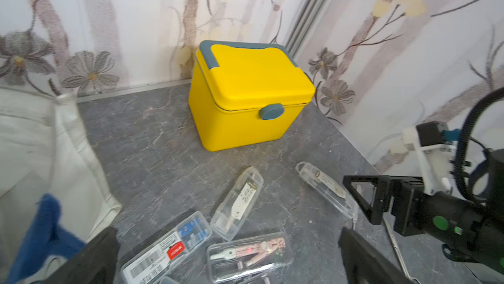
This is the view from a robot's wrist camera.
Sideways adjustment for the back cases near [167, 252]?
Left: 8.3 centimetres.

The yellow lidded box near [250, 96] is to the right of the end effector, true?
Yes.

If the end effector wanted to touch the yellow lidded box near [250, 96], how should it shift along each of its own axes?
Right: 3.4 centimetres / down: 4.8 centimetres / forward: 26.2 centimetres.

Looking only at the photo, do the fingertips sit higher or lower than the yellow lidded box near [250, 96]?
Lower.

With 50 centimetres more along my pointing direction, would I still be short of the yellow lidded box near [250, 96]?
No.

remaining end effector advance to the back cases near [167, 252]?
~12.3 centimetres.

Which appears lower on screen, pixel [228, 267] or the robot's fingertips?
Pixel [228, 267].

